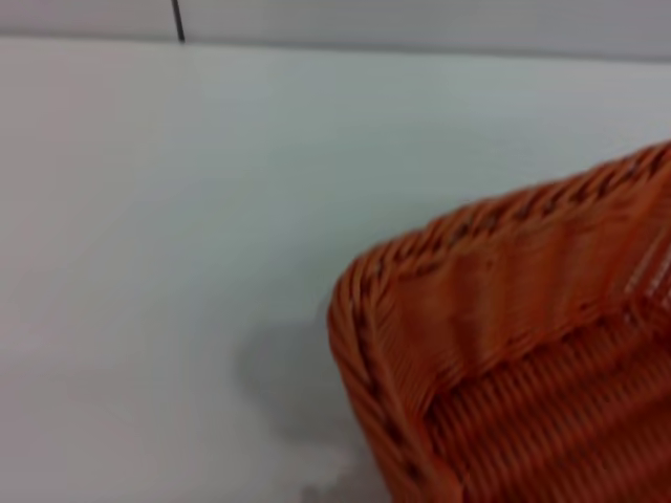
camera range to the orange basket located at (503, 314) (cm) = 29.1
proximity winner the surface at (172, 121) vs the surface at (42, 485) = surface at (42, 485)
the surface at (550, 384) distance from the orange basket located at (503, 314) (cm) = 4.1
